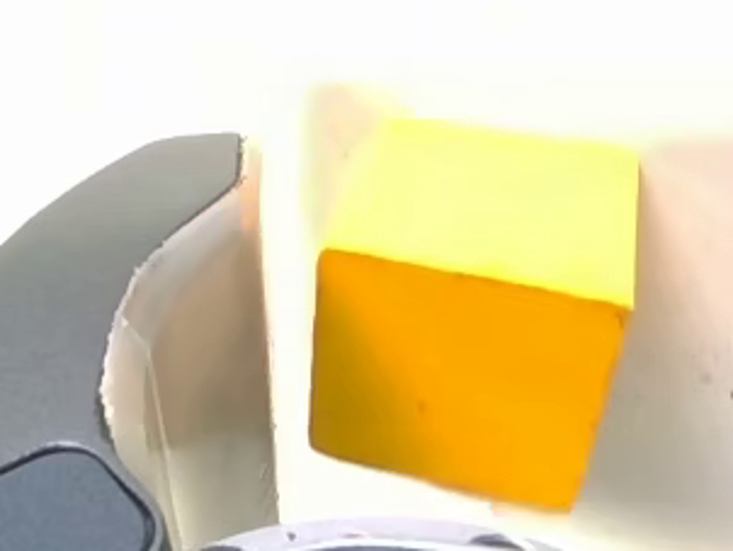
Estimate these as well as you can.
the yellow cube breadth: 3.9 cm
the yellow cube z distance from camera: 12.3 cm
